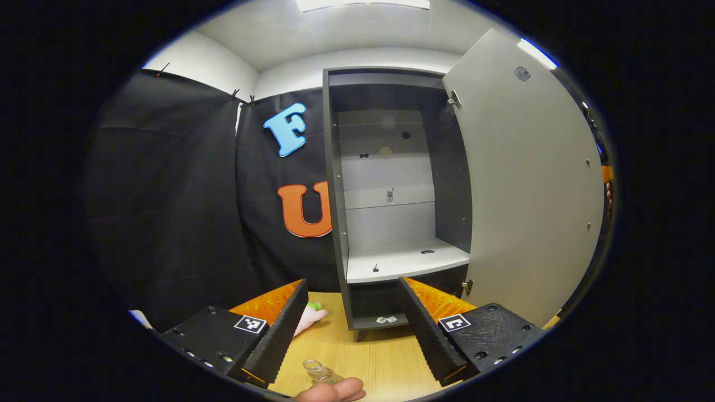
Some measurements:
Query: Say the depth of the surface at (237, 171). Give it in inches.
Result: 33.1 inches
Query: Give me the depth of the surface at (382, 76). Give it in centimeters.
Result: 39.1 centimeters
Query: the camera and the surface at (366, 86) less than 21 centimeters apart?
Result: nope
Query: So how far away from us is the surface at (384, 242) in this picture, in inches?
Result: 26.7 inches
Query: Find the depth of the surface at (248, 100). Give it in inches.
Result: 34.1 inches
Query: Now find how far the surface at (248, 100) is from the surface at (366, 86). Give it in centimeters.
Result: 97.8 centimeters
